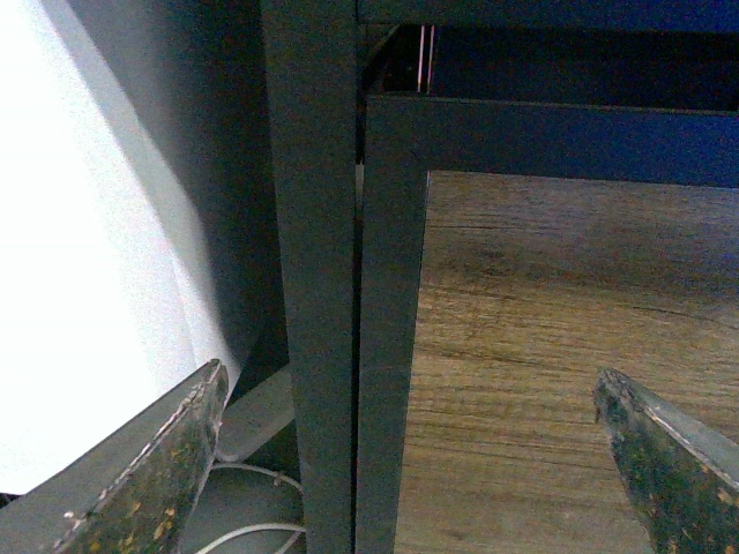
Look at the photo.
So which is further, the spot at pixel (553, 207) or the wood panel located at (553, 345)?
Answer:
The wood panel located at (553, 345).
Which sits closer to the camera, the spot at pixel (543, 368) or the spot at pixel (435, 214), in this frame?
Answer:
The spot at pixel (435, 214).
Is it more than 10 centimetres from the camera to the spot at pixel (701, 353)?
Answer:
Yes.
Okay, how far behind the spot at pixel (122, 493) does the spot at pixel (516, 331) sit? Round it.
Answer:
~17 centimetres.
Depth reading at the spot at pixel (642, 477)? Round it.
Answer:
~8 centimetres.
